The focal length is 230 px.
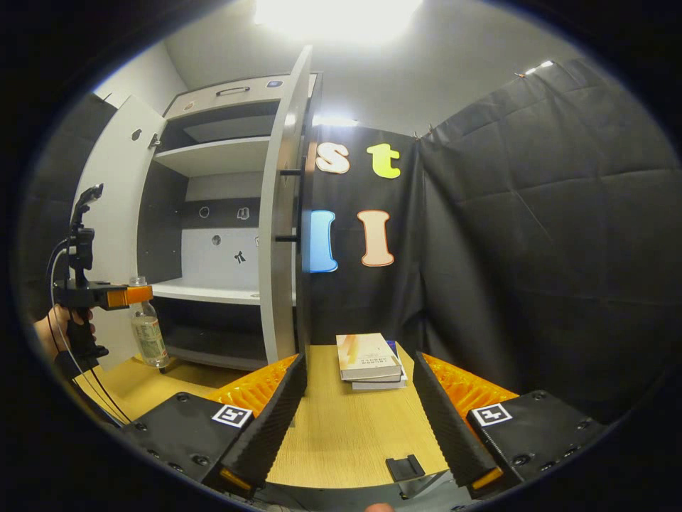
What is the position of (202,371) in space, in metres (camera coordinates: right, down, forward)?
(-0.478, 0.431, 0.567)

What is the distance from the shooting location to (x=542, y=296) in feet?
1.61

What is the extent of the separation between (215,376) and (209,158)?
0.78 metres

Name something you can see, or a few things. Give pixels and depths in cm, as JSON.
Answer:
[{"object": "table", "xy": [337, 427], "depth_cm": 40.2}]

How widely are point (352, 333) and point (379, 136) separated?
1.27 metres

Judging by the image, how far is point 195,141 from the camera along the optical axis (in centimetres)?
67.6

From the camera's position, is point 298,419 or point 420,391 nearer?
point 420,391

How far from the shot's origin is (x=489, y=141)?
0.68 m

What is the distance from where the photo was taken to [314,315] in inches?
41.05

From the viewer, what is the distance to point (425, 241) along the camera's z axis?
1.16 m

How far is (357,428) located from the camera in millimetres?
395

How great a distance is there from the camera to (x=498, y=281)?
2.247 feet

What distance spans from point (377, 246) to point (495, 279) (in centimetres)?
59.6

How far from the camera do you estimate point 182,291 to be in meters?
0.52

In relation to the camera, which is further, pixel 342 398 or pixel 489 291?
pixel 489 291

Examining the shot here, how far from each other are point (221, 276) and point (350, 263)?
593 mm

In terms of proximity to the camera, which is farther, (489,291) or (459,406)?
(489,291)

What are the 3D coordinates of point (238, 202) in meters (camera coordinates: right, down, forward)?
(-0.370, -0.217, 0.738)
